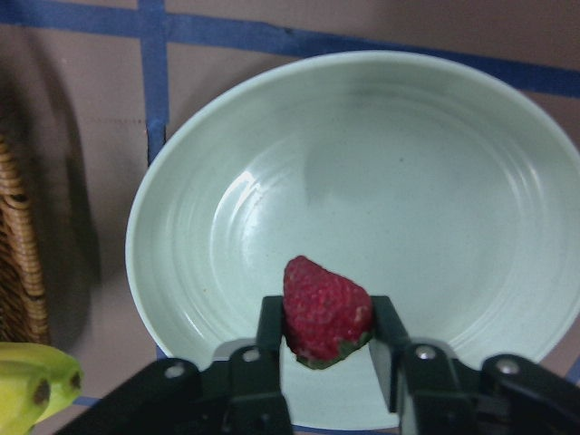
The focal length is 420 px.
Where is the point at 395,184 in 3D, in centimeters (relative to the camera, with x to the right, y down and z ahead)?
(4.1, -1.3, 17.9)

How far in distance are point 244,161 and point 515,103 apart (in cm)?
10.0

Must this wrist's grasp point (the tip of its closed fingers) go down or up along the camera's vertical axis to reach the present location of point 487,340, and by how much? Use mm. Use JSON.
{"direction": "down", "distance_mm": 23}

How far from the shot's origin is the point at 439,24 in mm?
151

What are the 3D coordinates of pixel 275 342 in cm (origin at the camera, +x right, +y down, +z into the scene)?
(-0.6, 3.4, 11.5)

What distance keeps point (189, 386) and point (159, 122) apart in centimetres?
11.4

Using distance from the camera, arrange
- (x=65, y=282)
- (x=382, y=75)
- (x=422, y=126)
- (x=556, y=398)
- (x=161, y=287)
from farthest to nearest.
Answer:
(x=65, y=282) > (x=161, y=287) > (x=422, y=126) > (x=382, y=75) > (x=556, y=398)

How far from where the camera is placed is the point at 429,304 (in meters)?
0.211

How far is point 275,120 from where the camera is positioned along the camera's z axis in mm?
158

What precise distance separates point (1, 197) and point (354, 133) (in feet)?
0.436

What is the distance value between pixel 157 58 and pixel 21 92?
0.195 feet

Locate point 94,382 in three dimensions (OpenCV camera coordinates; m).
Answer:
(-0.127, 0.105, 0.265)

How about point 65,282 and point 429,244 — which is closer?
point 429,244

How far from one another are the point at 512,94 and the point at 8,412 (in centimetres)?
19.4

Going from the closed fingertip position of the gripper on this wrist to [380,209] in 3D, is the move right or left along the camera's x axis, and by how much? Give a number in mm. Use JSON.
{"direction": "right", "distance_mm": 25}

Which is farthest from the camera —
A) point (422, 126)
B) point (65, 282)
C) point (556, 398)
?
point (65, 282)

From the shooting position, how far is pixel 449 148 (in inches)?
6.57

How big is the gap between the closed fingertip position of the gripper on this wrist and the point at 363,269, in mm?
50

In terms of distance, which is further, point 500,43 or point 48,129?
point 48,129

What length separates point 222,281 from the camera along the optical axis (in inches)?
8.15

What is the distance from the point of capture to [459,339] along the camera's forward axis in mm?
216

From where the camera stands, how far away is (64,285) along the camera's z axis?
223mm

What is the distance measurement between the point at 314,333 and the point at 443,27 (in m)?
0.116

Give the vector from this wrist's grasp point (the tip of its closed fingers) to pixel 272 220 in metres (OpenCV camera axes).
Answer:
(-0.023, -0.037, 0.030)

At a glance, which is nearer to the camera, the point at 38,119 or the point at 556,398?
the point at 556,398

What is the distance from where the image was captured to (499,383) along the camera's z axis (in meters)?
0.096

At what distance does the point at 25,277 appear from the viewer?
173 mm
